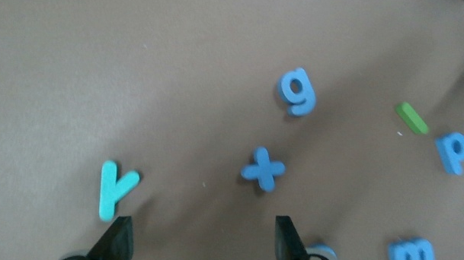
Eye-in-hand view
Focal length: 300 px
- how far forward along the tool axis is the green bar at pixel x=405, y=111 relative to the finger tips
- About 3.3 in.
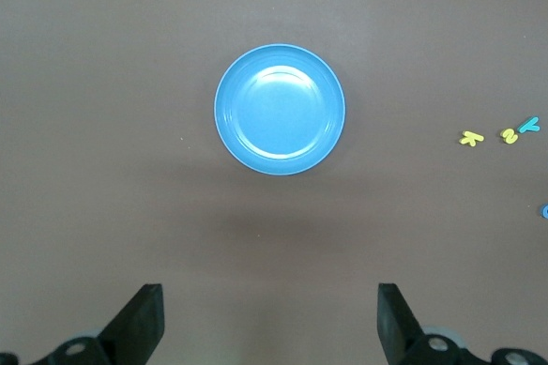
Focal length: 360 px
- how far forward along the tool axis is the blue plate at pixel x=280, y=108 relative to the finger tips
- About 16.2 in.
